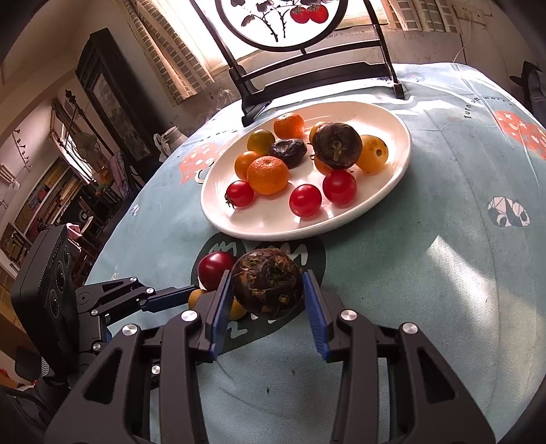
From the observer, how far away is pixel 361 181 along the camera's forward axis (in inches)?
7.33

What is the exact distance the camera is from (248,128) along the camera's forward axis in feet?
1.315

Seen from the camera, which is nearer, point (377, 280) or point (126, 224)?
point (377, 280)

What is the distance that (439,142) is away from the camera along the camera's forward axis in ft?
0.557

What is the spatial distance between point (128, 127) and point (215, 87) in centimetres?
82.3

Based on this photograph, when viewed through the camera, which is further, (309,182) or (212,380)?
(309,182)

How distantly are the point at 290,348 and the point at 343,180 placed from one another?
5.37 inches

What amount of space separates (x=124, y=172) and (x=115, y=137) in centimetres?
35.3

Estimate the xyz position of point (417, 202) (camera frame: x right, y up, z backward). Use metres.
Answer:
(0.127, 0.018, -0.148)

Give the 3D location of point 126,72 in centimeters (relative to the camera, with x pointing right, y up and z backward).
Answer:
(-109.0, 113.0, -98.3)

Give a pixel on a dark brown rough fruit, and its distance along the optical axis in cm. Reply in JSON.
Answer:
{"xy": [268, 282], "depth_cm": 11.0}

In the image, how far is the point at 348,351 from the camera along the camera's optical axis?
0.212 feet

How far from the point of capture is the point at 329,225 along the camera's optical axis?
14.1cm

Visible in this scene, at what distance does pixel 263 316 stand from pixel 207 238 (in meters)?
0.153

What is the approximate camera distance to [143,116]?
4.003ft

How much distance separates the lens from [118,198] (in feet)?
8.207

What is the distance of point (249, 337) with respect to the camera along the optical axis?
14.8 centimetres

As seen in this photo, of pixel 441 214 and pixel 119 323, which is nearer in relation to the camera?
pixel 441 214

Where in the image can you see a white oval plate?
[368,191]

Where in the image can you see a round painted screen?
(289, 19)

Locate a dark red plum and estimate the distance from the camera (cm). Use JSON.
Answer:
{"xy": [214, 268], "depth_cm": 16.7}
